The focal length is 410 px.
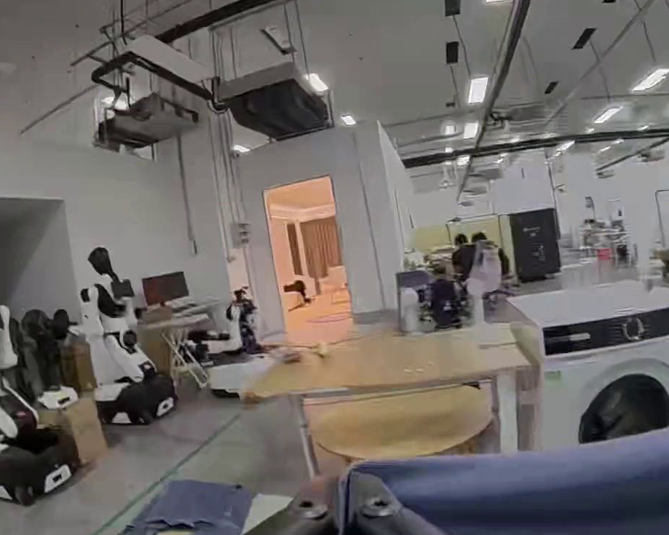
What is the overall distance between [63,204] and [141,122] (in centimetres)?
156.6

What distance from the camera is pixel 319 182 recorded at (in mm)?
6405

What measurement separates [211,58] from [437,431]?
5720 millimetres

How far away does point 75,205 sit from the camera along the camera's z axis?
4290 mm

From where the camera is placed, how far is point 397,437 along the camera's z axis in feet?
4.752

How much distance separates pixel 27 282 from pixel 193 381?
8.519 feet

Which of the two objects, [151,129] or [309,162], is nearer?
[151,129]

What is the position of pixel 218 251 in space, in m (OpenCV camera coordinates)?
(-1.688, -0.245, 5.911)

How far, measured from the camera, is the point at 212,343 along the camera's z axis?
3.597 m

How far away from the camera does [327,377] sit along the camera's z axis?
1.401 metres

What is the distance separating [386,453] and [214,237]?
5102mm

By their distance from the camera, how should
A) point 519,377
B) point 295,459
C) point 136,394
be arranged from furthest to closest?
point 136,394 → point 295,459 → point 519,377

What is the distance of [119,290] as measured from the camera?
129.67 inches

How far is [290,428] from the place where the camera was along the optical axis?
2.734m

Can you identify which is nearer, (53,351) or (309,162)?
(53,351)

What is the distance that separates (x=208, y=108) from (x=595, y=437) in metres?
6.306

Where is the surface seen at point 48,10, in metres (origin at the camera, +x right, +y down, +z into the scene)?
(-3.825, -3.548, 4.047)

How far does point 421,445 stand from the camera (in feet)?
4.413

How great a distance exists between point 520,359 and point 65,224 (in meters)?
4.784

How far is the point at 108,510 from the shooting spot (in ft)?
5.852

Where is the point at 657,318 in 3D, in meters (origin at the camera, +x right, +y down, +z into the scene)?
(0.960, 0.135, 0.984)

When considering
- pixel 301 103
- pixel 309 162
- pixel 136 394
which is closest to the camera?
pixel 136 394

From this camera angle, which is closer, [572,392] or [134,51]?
[572,392]
